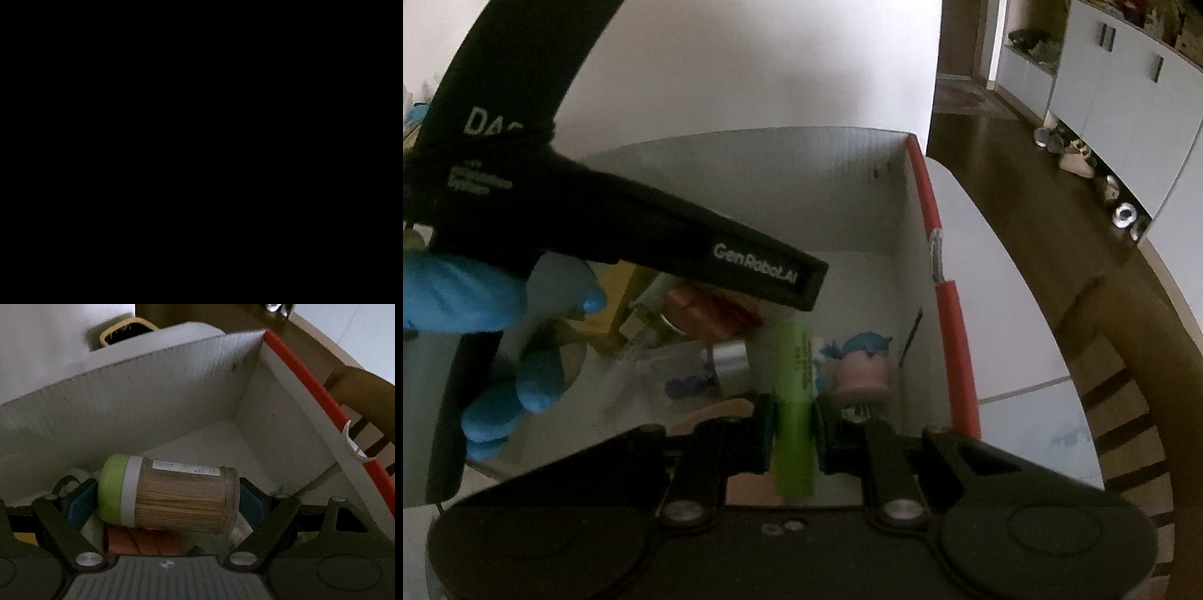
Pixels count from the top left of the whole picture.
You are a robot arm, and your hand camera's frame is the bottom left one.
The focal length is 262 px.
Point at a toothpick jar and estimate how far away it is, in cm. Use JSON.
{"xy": [169, 494], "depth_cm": 12.4}
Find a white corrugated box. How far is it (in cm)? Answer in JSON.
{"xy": [99, 403], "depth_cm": 14.7}
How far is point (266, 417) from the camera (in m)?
0.196
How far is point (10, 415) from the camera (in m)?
0.119
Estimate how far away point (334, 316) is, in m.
1.343
